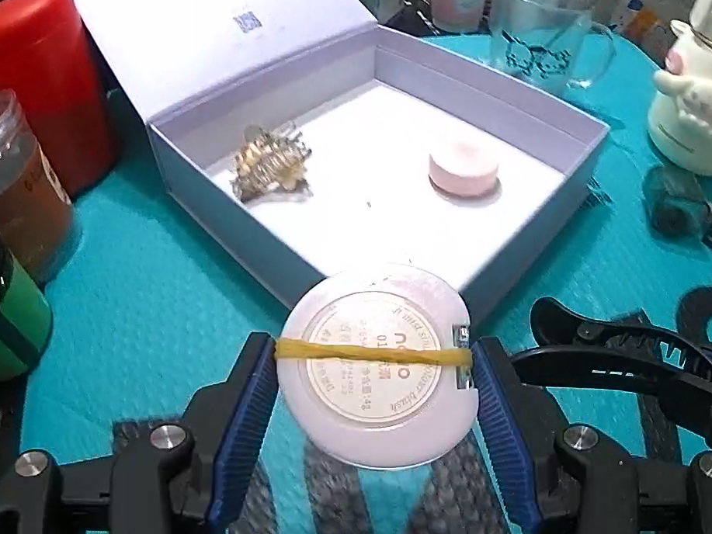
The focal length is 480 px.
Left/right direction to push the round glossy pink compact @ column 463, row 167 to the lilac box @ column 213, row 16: left.
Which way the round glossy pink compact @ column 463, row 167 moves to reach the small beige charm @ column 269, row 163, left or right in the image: left.
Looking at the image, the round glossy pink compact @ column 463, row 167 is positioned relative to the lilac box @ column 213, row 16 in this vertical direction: down.
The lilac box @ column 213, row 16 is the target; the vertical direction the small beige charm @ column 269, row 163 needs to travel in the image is up.
